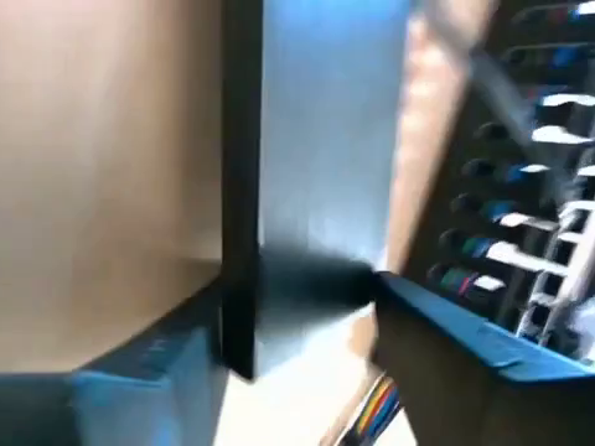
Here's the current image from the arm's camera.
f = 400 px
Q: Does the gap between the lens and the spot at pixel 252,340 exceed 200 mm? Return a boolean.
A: false
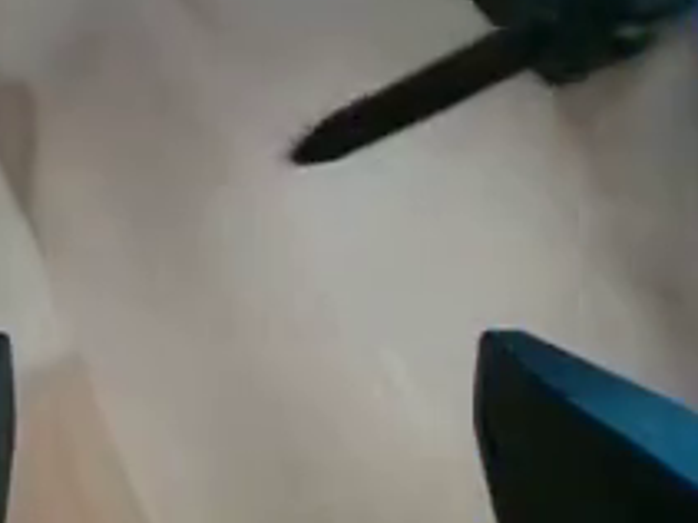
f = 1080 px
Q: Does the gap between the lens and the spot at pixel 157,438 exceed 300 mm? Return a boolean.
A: false
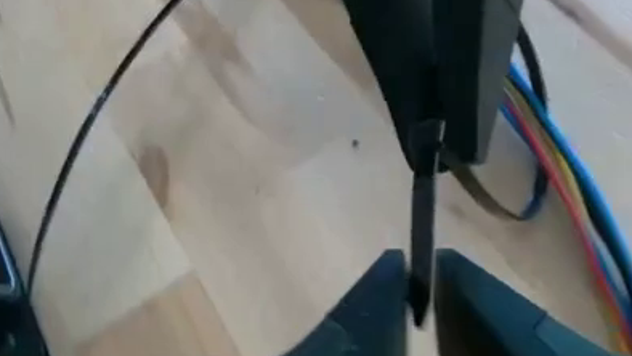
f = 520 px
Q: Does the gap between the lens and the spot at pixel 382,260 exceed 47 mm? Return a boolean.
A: true
